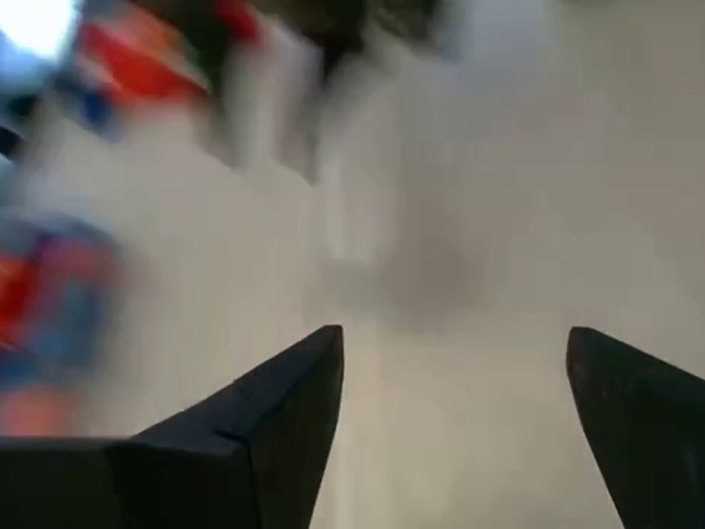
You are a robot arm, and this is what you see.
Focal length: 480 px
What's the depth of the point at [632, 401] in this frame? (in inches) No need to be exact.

around 3 inches

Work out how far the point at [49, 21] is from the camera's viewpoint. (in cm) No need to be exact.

around 61 centimetres

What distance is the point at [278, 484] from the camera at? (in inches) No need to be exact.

around 3 inches

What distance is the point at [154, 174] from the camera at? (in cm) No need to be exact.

around 46 centimetres

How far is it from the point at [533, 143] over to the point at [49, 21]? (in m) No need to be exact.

around 0.60 metres

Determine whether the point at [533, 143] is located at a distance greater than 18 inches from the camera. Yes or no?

no

